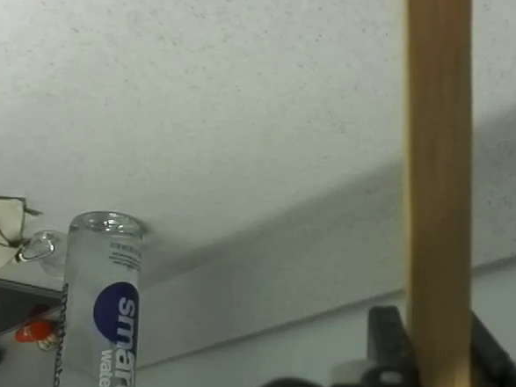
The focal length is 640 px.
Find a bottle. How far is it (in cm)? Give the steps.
Location: (93, 374)
Opposite edges: (55, 360), (133, 365)
Apparent size = √((133 − 55)² + (365 − 360)²) = 78 px
Physical size ≈ 6.8 cm
Depth = focal length × physical size ÷ apparent size = 640 × 6.8 ÷ 78 = 55.8 cm
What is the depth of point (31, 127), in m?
0.498
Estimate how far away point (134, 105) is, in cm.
47.8
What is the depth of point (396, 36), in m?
0.417
